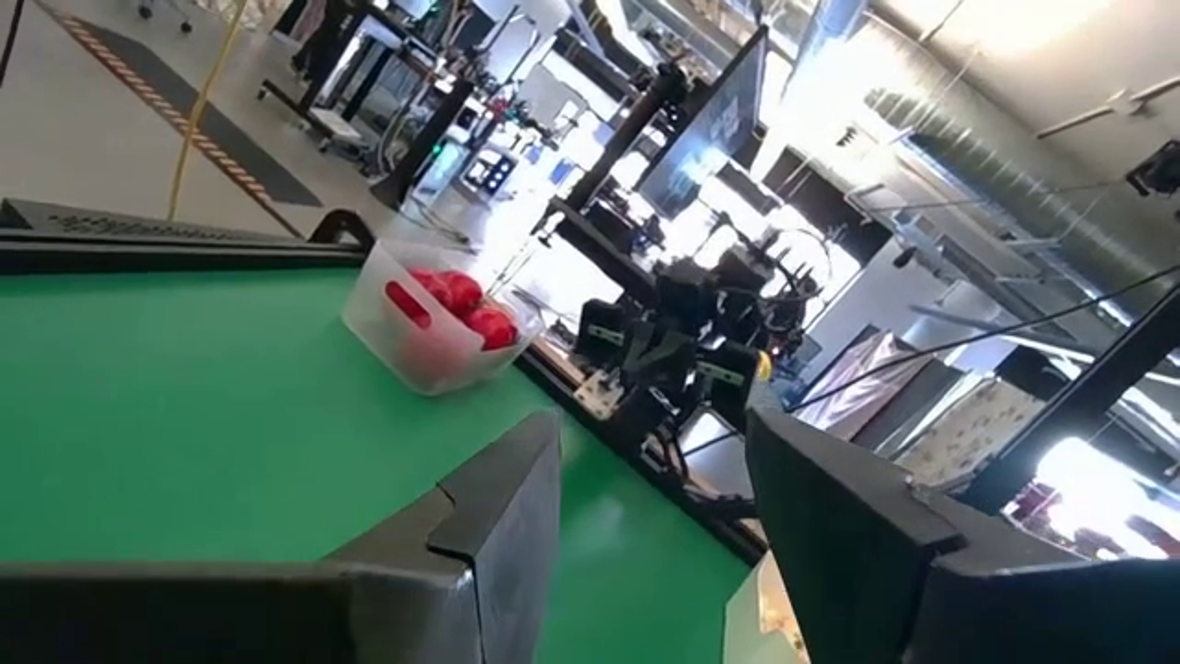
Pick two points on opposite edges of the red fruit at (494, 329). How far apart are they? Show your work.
Real size ≈ 5.3 cm
Endpoints: (479, 308), (506, 346)
Size in pixels = √((506 - 479)² + (346 - 308)²) = 47 px
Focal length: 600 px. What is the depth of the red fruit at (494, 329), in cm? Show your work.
Depth = focal length × real size / size in pixels = 600 × 5.3 / 47 = 67.7 cm
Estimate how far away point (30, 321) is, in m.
0.33
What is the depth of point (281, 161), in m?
3.08
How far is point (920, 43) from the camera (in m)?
3.71
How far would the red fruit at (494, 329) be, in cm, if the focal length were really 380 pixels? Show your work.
Depth = focal length × real size / size in pixels = 380 × 5.3 / 47 = 42.9 cm
